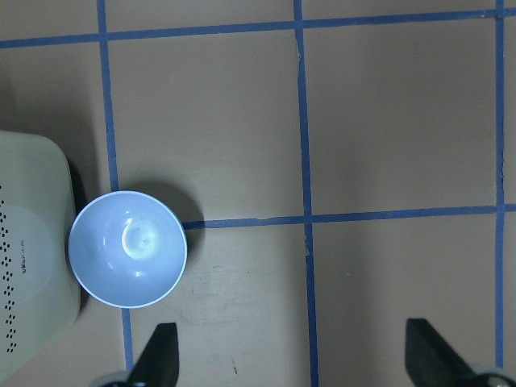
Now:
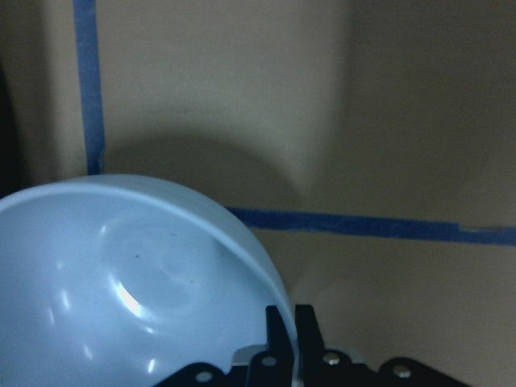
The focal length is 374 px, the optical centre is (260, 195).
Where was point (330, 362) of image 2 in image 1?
on the gripper
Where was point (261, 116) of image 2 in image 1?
[179, 179]
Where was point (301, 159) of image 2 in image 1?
[197, 194]
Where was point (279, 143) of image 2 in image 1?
[187, 188]
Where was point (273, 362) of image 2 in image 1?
on the gripper
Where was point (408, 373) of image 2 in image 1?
on the gripper
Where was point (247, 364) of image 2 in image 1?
on the gripper
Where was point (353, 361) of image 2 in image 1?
on the gripper
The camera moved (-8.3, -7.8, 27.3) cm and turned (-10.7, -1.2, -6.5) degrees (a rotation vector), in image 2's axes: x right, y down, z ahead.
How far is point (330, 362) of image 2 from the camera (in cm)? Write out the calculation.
Same point in image 1: it moves with the camera, so can't triangulate
Estimated depth ≈ 11.1 cm
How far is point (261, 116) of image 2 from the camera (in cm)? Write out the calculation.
Same point in image 1: (179, 179)
Lens distortion: small
Corrected for the turn = (179, 179) rotated by (10.7, 1.2, 6.5) degrees = (191, 99)
Shift in x = 191 - 261 = -70 px
Pixels from centre = 191 - 260 = -69 px
Depth = (focal length · move right - pixels from centre · move ahead) / shift = (374 · (-8.3) - (-69) · 27.3) / (-70) = (-3104.2 - (-1883.7)) / (-70) = -1220.5 / (-70) = 17.4 cm
